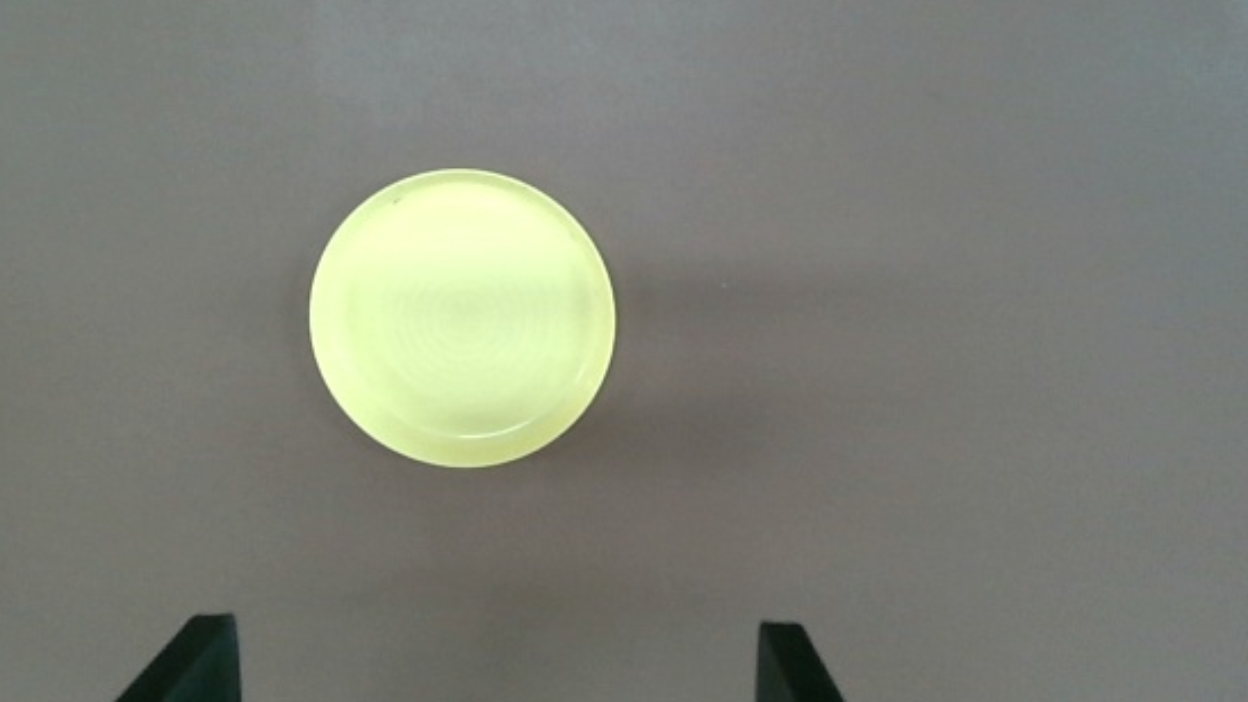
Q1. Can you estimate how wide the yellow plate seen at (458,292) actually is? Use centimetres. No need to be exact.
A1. About 19 centimetres across.

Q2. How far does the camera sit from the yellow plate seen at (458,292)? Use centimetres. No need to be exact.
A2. I'd say 55 centimetres.

